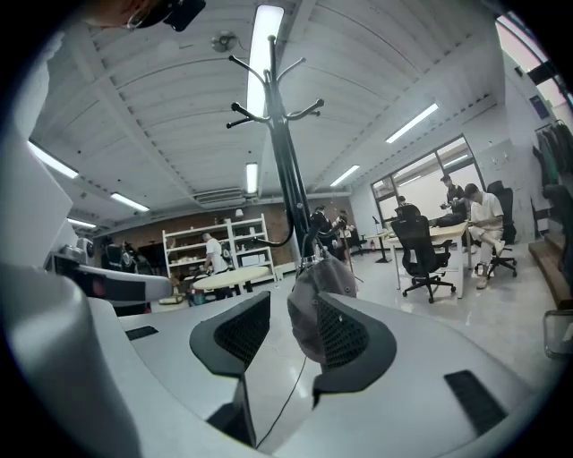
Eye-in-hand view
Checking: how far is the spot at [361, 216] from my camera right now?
4.56 m.
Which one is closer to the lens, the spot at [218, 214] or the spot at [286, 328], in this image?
The spot at [286, 328].
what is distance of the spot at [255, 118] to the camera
0.29 m.
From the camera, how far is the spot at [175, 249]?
3.22 m.
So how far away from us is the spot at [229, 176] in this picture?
3.04 m.
